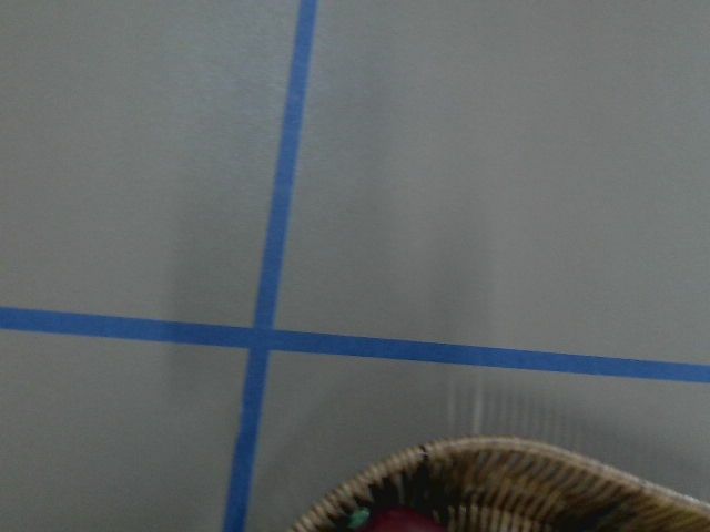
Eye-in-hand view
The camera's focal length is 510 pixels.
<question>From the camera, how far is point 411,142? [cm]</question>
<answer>Approximately 28.6 cm</answer>
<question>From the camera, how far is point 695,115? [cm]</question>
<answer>Approximately 32.6 cm</answer>
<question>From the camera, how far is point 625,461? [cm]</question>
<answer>Approximately 27.3 cm</answer>
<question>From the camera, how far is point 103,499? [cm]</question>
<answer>Approximately 22.7 cm</answer>
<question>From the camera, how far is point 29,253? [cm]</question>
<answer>Approximately 24.0 cm</answer>
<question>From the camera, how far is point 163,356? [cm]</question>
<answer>Approximately 24.2 cm</answer>
